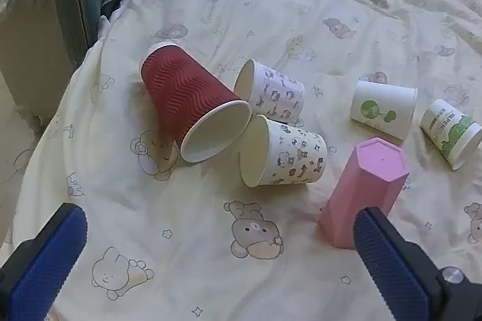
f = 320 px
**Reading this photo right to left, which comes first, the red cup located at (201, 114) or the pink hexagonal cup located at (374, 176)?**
the pink hexagonal cup

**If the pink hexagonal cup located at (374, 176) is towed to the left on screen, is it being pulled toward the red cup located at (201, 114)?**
yes

